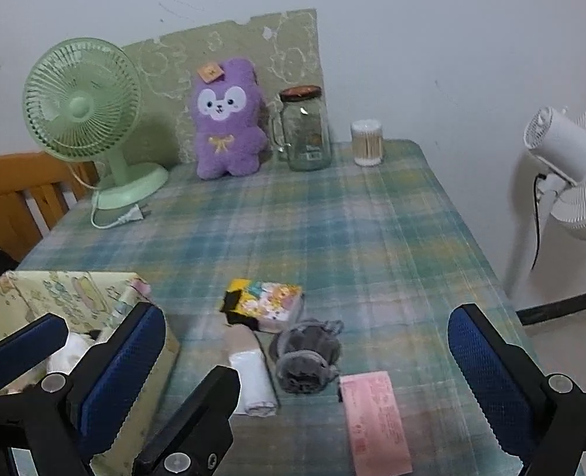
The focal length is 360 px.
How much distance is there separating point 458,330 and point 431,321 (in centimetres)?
23.9

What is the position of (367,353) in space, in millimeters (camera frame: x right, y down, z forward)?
(66, 106, 312)

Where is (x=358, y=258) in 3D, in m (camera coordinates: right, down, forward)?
(0.077, 0.024, 0.423)

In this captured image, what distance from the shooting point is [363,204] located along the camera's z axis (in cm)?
52.3

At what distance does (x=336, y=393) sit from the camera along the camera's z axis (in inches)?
11.15

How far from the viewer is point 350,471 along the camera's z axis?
0.733ft

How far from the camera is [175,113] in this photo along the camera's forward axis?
0.716 metres

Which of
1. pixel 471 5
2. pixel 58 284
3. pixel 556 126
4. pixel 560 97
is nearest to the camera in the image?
pixel 58 284

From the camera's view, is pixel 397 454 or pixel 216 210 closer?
pixel 397 454

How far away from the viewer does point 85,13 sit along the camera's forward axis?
576 millimetres

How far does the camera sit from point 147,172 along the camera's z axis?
2.322 feet

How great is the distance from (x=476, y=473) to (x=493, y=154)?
0.722 m

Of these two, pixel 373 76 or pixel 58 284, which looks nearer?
pixel 58 284

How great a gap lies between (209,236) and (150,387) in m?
0.269

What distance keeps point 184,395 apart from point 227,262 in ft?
0.640

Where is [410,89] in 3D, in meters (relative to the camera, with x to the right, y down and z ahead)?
(0.238, -0.300, 0.661)

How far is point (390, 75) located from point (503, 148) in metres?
0.325

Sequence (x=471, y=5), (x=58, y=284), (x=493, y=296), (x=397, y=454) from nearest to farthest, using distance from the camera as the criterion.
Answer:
(x=397, y=454), (x=58, y=284), (x=493, y=296), (x=471, y=5)

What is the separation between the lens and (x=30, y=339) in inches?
5.28

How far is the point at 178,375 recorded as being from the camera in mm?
319

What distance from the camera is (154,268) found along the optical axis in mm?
467

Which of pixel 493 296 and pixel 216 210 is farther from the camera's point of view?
pixel 216 210

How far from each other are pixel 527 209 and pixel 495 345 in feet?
3.003
